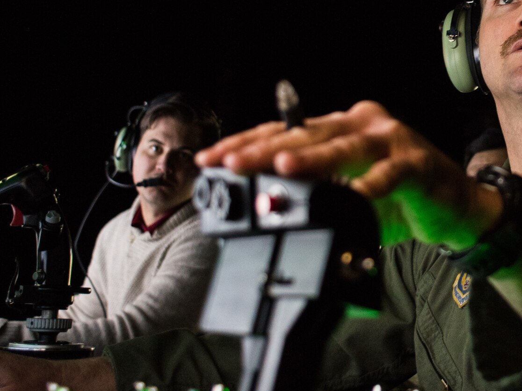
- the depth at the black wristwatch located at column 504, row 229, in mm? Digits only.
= 673
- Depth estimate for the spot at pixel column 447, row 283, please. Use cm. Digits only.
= 103.5
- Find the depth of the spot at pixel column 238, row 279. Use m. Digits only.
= 0.616
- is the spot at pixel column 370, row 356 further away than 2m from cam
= nope
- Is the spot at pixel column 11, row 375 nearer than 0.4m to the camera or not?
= nope
